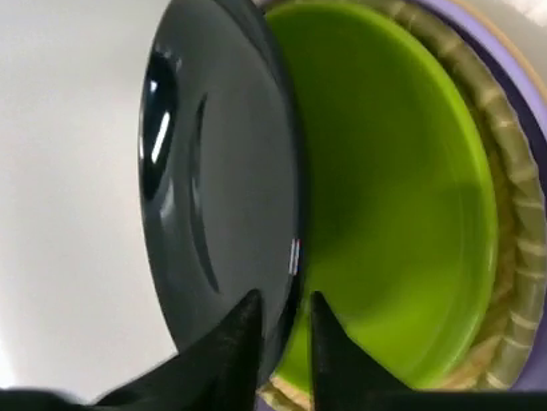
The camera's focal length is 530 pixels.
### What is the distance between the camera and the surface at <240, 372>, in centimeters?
9.3 cm.

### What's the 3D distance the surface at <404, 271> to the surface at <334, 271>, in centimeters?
3.3 cm.

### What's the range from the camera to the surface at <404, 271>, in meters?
0.181 m.

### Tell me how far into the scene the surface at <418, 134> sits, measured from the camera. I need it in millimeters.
168 mm.

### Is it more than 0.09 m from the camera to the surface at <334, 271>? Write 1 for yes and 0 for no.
1

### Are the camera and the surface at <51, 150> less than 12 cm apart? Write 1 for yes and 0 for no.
0

